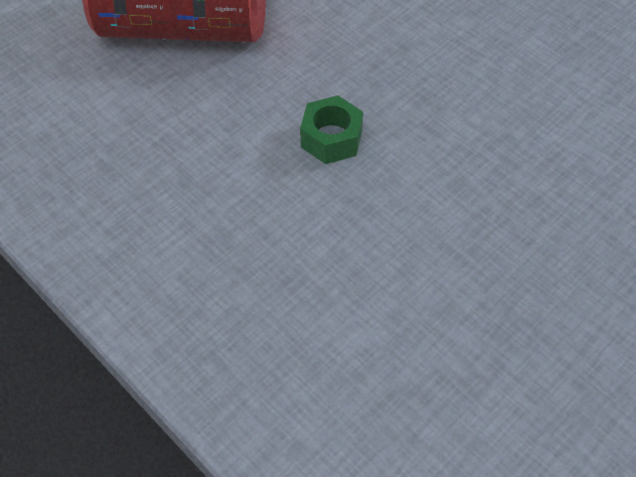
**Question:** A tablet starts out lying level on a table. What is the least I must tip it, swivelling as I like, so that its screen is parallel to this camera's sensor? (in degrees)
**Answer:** 33°

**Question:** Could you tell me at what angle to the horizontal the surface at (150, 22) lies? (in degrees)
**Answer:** 88°

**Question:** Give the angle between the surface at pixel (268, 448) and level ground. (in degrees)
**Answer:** 0°

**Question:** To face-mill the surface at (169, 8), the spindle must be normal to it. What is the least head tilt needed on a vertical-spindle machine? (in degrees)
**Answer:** 67°

